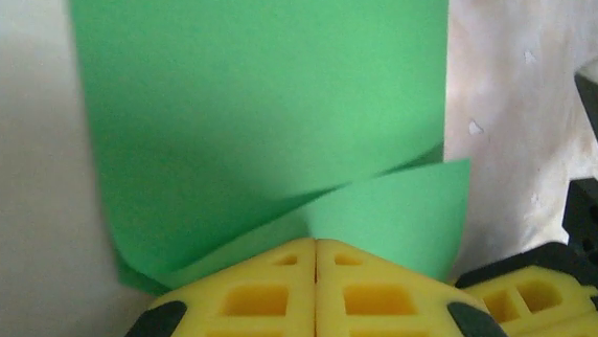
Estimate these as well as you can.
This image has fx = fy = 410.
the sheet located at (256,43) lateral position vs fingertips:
1 cm left
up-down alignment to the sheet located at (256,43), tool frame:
5 cm up
